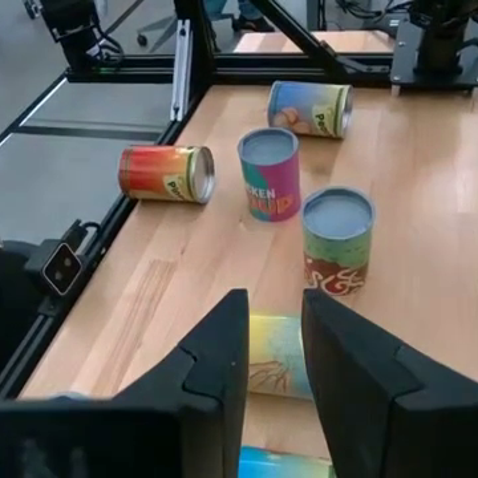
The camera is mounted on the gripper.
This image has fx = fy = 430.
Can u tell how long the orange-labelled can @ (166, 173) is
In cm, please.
I make the orange-labelled can @ (166, 173) about 11.4cm.
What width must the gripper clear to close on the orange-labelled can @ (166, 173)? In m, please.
0.062m wide.
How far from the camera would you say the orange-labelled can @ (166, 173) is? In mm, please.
The camera is 498mm from the orange-labelled can @ (166, 173).
